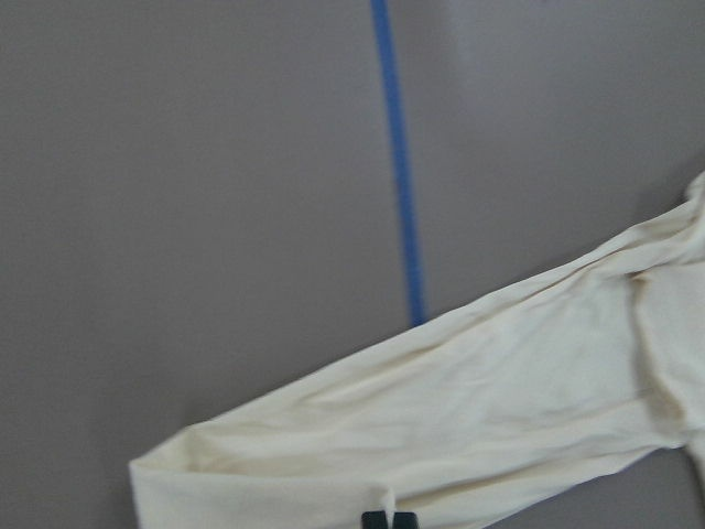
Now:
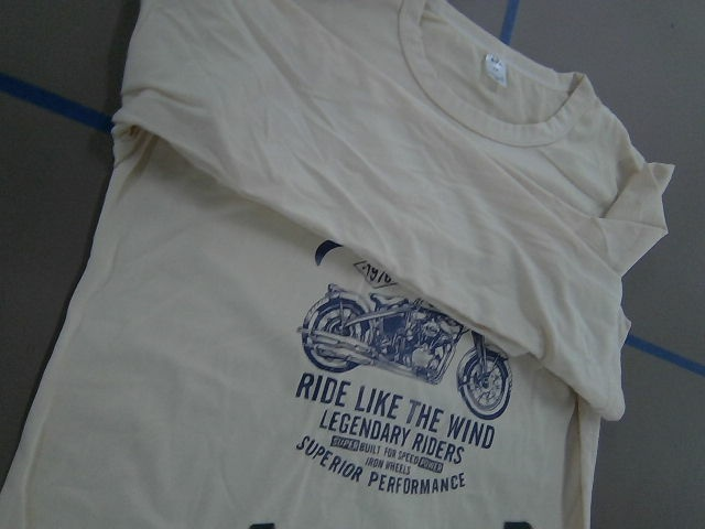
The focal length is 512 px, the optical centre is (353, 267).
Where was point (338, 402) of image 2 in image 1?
out of view
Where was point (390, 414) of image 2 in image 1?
out of view
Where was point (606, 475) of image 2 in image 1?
out of view
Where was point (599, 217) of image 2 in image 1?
hidden
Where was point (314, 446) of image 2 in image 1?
out of view
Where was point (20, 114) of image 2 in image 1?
out of view
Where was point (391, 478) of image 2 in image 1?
out of view
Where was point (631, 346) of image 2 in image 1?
hidden
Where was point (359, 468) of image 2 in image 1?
out of view
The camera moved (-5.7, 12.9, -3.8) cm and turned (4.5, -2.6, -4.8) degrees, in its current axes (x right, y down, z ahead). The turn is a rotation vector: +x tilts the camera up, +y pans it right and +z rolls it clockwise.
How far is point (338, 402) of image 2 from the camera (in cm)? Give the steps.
Match in image 1: out of view, so can't triangulate
Depth ~ 32.7 cm
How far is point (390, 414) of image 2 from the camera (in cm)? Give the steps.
Match in image 1: out of view, so can't triangulate
Depth ~ 34.2 cm
